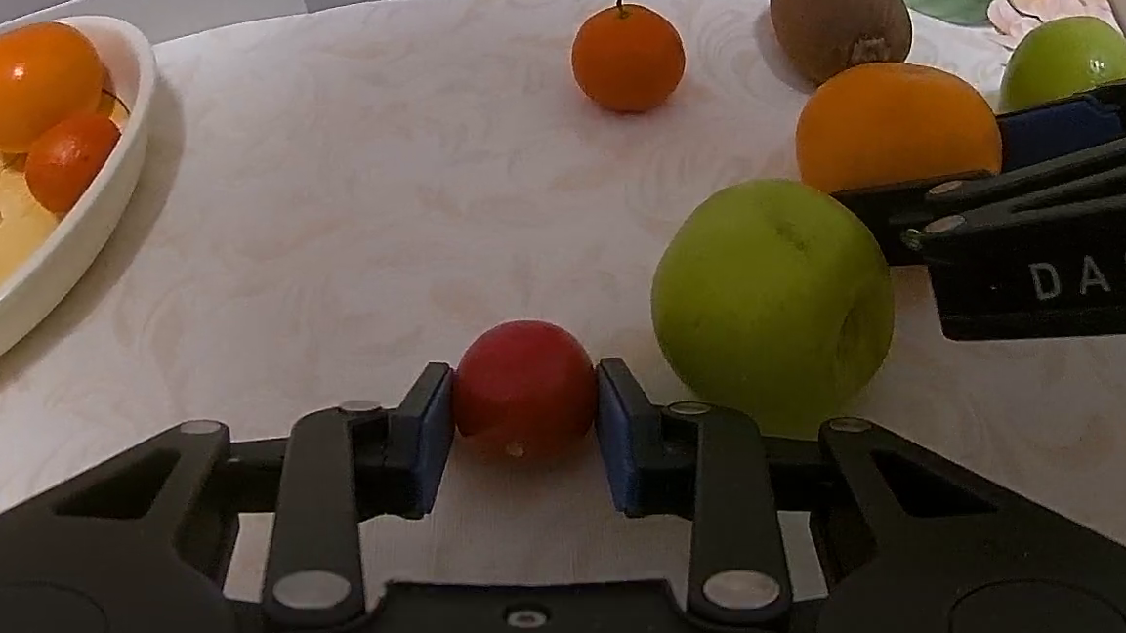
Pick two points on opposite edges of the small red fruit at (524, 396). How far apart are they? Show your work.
Physical span ≈ 2.8 cm
Opposite edges: (524, 320), (524, 460)
Apparent span = 460 − 320 = 140 px
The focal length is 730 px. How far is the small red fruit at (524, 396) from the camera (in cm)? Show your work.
Depth = focal length × physical span ÷ apparent span = 730 × 2.8 ÷ 140 = 14.6 cm
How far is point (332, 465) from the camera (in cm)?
8.7
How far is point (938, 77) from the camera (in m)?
0.168
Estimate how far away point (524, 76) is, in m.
0.254
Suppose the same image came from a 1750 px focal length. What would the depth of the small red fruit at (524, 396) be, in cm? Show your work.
Depth = focal length × physical span ÷ apparent span = 1750 × 2.8 ÷ 140 = 35.0 cm
